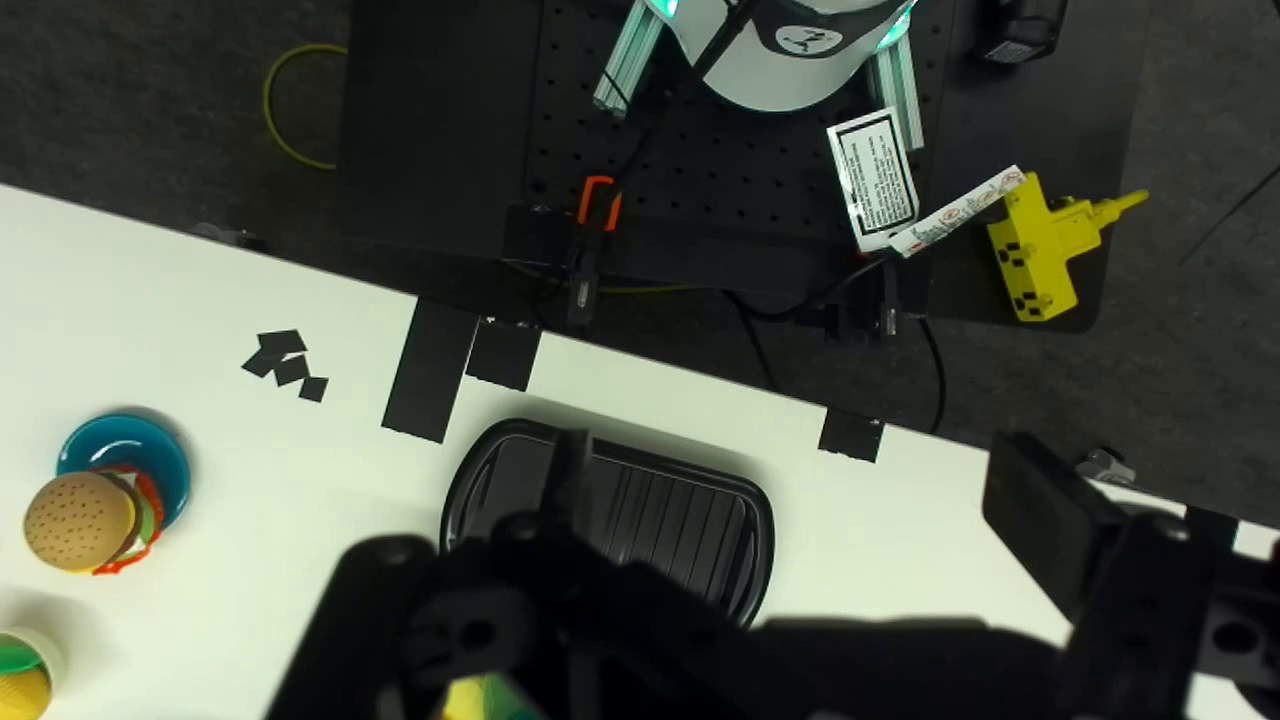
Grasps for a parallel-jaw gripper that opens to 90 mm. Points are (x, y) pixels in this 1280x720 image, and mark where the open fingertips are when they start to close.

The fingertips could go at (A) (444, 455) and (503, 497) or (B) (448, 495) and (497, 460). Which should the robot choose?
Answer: A

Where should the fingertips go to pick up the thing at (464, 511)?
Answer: [[457, 443], [503, 479]]

